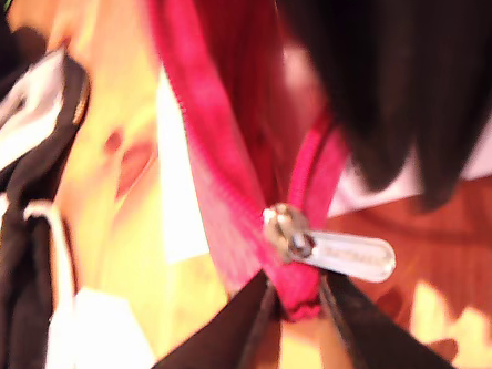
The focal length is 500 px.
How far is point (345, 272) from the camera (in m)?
0.12
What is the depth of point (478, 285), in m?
0.20
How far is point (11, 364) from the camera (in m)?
0.28
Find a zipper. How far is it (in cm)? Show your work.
Location: (366, 258)
Opposite edges: (263, 225), (391, 273)
Size in the image = √((391 - 263)² + (273 - 225)²) = 137 px
True size ≈ 3.3 cm
Depth = focal length · true size / size in the image = 500 · 3.3 / 137 = 12.0 cm
